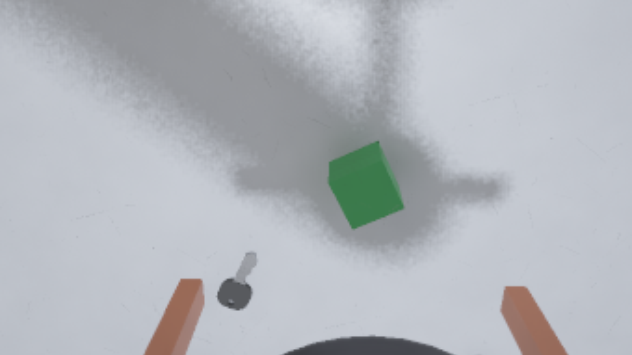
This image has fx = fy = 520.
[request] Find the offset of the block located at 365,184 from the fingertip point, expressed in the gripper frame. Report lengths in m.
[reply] 0.009 metres to the right, 0.001 metres up, 0.094 metres forward
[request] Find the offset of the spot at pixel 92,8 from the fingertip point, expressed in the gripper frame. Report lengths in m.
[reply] 0.126 metres to the left, 0.084 metres up, 0.123 metres forward
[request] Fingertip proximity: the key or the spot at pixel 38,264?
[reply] The key
